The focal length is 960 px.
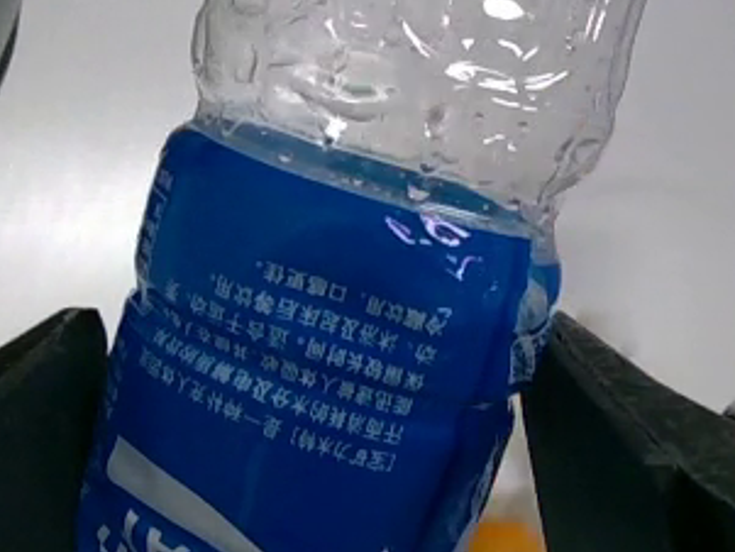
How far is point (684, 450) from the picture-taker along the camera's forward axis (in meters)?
0.089

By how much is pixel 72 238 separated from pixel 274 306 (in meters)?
0.337

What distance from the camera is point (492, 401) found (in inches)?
4.56

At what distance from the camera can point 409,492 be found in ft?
0.374

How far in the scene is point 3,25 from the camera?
0.347 m

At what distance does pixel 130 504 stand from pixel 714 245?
1.857 ft

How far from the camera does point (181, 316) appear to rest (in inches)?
4.53

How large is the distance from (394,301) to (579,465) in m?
0.028

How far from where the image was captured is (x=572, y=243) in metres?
0.566

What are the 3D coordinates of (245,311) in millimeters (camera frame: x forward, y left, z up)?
(111, 14, -4)

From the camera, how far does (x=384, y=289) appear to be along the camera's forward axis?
0.108 metres

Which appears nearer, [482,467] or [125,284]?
[482,467]

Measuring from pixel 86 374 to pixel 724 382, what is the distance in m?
0.542

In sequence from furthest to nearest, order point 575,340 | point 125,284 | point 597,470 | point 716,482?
point 125,284 > point 575,340 > point 597,470 > point 716,482

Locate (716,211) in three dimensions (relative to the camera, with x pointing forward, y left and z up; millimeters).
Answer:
(631, -230, 43)

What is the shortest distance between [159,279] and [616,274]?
0.493 meters

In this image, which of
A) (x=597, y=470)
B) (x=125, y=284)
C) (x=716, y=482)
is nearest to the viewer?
(x=716, y=482)

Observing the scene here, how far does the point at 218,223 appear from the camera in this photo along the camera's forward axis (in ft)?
0.367

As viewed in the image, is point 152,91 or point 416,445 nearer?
point 416,445

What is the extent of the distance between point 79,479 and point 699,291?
0.540m

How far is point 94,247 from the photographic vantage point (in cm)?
42.8

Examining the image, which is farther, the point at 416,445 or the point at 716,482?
the point at 416,445

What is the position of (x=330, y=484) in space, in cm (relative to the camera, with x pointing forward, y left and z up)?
(11.3, 0.4, -2.4)
